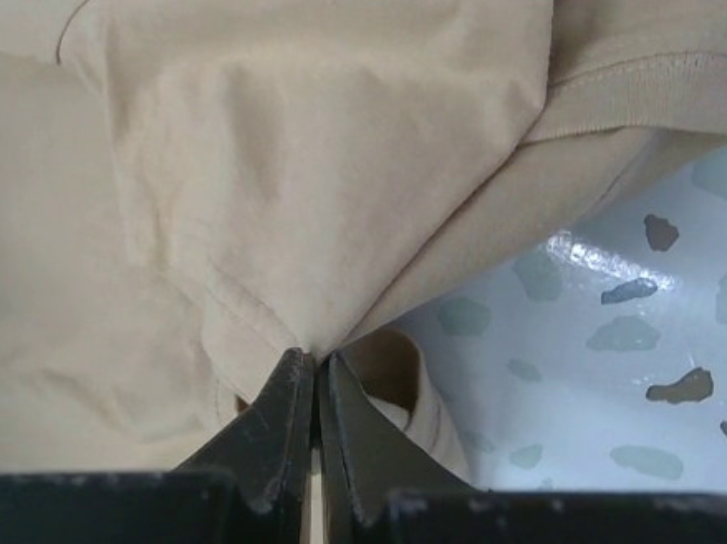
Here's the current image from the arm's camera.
<question>Give me the range from the camera to the surface at <282, 409>. Round it. Tell me briefly.</question>
<answer>Estimated at 10 centimeters.</answer>
<question>Give me the range from the camera to the surface at <555, 166>. Round it. Tell me briefly.</question>
<answer>Estimated at 17 centimeters.</answer>
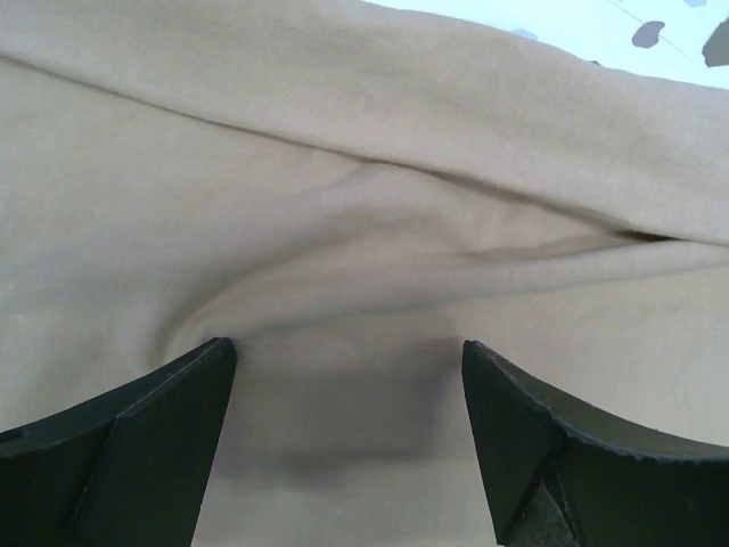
<question>Give me the range from the camera to the surface at <682, 58>. Round it. Tell me briefly.</question>
<answer>Estimated at 17 centimeters.</answer>
<question>Give me the range from the camera to the surface at <418, 336>. Round it. Tell me briefly.</question>
<answer>Estimated at 15 centimeters.</answer>
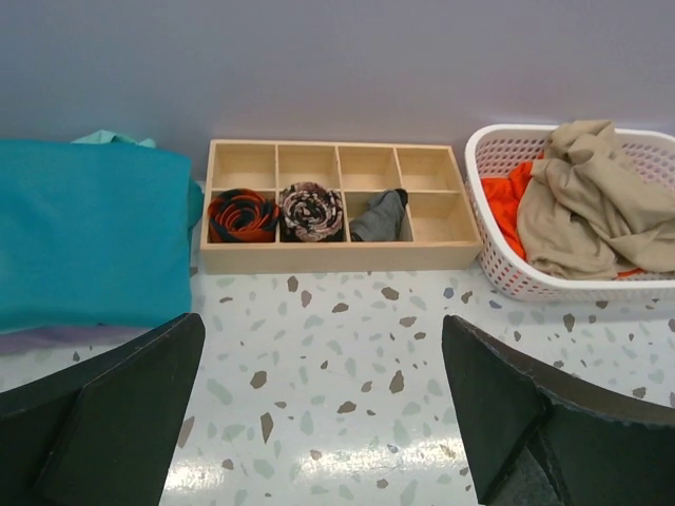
<question>Give me the range from the camera to the surface at <269, 206>. Round it. Tell me briefly.</question>
<answer>Estimated at 45 centimeters.</answer>
<question>Give me the range from the camera to the surface at <398, 279>. Round it. Tell me briefly.</question>
<answer>Estimated at 49 centimeters.</answer>
